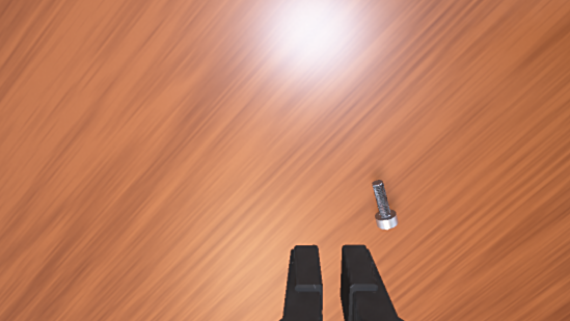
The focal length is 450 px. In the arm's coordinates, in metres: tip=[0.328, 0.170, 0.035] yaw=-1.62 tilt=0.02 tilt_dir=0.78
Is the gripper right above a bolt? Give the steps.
Bolt: at (384, 212)
Going straight down, the gripper lands at: (312, 136)
Offset right in the image ≈ 0.038 m
Offset up in the image ≈ -0.039 m
Image right, in the arm's axes = (cos(yaw), sin(yaw)) = (cos(-1.62), sin(-1.62)) = (-0.049, -0.999)
Image up, in the arm's axes = (-sin(yaw), cos(yaw)) = (0.999, -0.049)
Move = offset right × image right + offset up × image up = 0.038 × (-0.049, -0.999) + (-0.039) × (0.999, -0.049) = (-0.041, -0.036) m
Target = tip + move = (0.328, 0.170) + (-0.041, -0.036) = (0.287, 0.134) m
Distance to move = √((-0.041)² + (-0.036)²) = 0.055 m
Lined up (within 0.02 m)? 0.055 ≥ 0.02, so no
